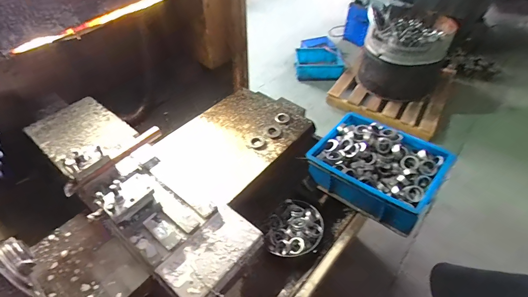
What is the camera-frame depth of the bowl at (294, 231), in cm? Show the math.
Opposite edges: (265, 229), (324, 229)
Physical size parallel to the image plane ~ 17.4 cm
Apparent size = 324 - 265 = 59 px
Focal length ~ 310 px
Distance = focal length * physical size / apparent size = 310 * 17.4 / 59 = 91.4 cm
